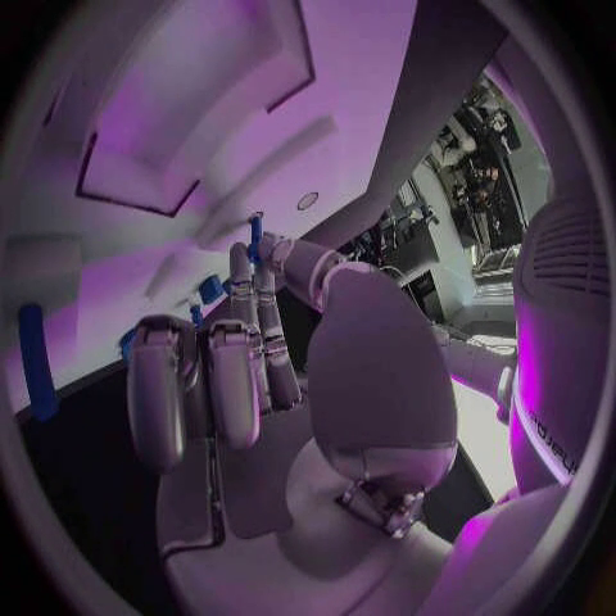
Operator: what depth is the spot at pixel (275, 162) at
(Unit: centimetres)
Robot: 8.6 cm
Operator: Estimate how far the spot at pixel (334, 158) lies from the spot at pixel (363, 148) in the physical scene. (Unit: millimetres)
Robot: 33 mm
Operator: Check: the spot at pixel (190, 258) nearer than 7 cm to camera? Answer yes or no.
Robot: No
